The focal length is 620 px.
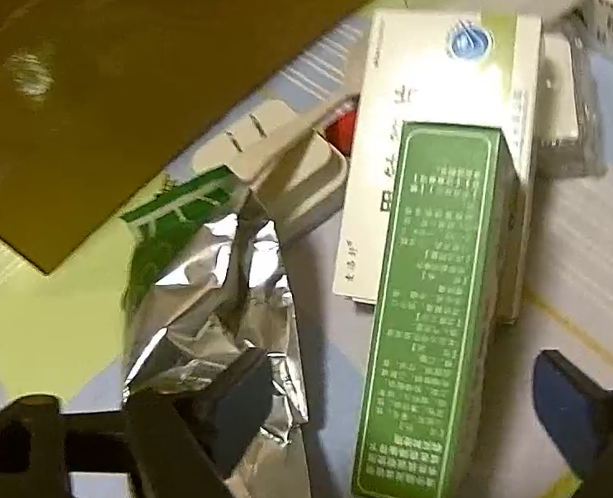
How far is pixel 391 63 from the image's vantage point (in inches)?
9.85

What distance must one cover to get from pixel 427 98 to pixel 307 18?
13.5cm

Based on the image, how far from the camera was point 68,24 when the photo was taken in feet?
0.81

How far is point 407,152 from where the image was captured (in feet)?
0.60

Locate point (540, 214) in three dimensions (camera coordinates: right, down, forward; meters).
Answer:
(0.103, -0.015, 0.259)

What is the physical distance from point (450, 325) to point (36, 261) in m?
0.23

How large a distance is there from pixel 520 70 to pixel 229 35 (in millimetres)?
158

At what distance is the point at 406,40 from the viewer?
0.817ft

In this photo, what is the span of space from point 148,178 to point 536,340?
0.718 ft

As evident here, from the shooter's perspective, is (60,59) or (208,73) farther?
(208,73)

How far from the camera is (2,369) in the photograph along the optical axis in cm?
30.5

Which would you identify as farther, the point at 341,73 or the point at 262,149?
the point at 341,73

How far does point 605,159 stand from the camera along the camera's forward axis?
0.858 feet

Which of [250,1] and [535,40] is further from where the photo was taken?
[250,1]

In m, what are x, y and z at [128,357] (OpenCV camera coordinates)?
(-0.066, 0.039, 0.218)

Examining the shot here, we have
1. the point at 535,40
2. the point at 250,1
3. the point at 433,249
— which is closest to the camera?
the point at 433,249

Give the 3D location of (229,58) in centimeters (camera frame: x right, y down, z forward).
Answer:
(-4.4, -10.2, 32.4)

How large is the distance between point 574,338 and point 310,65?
21.4 cm

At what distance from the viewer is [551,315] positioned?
0.24 meters

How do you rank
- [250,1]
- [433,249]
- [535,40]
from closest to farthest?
[433,249] → [535,40] → [250,1]

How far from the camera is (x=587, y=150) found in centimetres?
24.9

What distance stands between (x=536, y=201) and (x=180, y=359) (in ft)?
0.55

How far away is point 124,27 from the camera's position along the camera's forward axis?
0.27m
